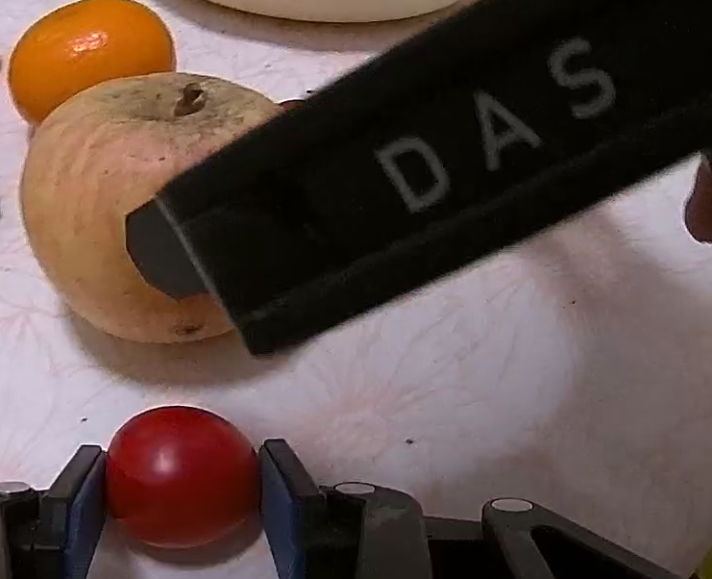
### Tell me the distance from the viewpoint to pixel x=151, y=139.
Around 14.5 cm.

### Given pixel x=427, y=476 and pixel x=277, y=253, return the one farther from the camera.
Pixel x=427, y=476.

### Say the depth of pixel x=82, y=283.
Around 15.1 cm.

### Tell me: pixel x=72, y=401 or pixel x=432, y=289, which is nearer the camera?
Pixel x=72, y=401.

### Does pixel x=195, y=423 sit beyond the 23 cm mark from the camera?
No.

